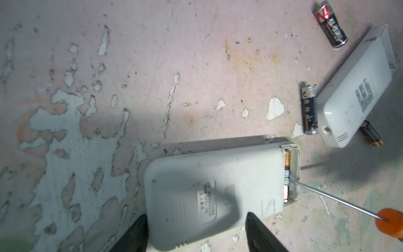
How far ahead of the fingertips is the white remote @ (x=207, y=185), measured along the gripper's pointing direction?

~0.7 centimetres

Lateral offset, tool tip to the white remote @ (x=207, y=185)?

right 0.8 centimetres

